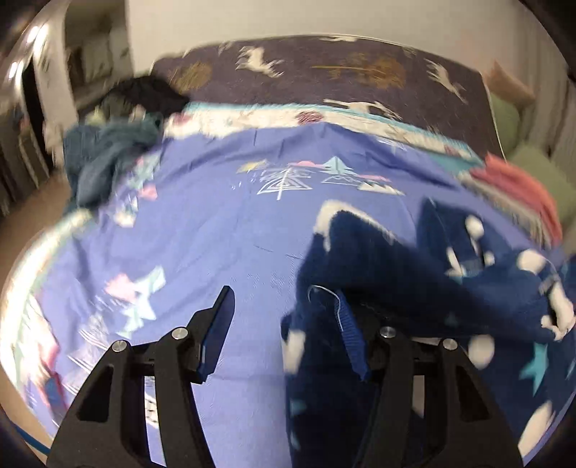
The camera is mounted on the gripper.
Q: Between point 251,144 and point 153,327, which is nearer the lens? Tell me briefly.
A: I'd say point 153,327.
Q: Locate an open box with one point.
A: I can't answer that: there isn't an open box in the photo.
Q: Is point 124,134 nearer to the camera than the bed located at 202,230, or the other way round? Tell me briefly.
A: Closer: the bed located at 202,230
